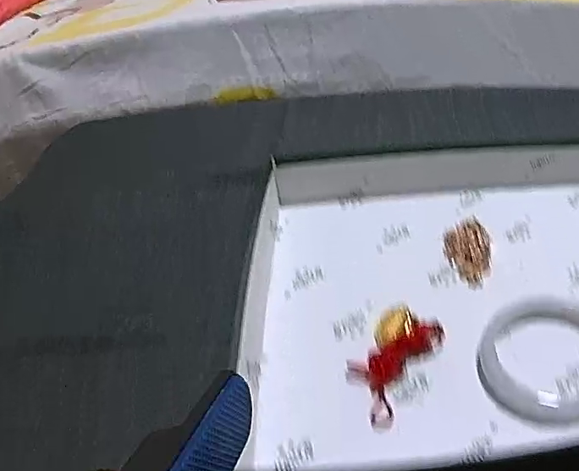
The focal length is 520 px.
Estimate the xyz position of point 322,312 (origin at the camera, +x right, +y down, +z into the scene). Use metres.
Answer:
(0.016, 0.038, 0.260)

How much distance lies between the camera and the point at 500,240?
28.1cm

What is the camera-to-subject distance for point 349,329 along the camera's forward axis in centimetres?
24.8

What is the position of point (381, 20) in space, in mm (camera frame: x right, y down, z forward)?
(88, -228, 515)

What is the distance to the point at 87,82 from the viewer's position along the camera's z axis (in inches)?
23.89

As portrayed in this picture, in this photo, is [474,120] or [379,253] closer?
[379,253]

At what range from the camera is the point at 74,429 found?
0.226 m

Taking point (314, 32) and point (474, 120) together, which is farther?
point (314, 32)

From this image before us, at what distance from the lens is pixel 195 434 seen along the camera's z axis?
0.093 metres

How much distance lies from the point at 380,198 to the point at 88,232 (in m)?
0.206

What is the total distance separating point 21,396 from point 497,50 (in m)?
0.521

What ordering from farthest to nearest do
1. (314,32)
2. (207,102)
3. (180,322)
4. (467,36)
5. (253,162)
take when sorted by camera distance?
(207,102) > (314,32) > (467,36) > (253,162) > (180,322)

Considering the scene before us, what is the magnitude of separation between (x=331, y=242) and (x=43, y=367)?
18.1cm

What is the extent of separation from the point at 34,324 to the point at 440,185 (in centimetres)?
27.0

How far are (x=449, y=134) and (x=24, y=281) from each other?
13.80 inches

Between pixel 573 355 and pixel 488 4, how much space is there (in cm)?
41.4

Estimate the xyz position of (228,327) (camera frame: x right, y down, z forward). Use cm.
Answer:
(-3.2, 4.6, 26.3)

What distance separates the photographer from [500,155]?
30.7cm

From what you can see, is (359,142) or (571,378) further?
(359,142)

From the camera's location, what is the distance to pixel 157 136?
0.499 meters

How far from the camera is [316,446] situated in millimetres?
200

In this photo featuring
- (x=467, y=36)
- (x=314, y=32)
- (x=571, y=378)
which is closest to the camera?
(x=571, y=378)

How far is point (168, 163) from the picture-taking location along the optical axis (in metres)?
0.432
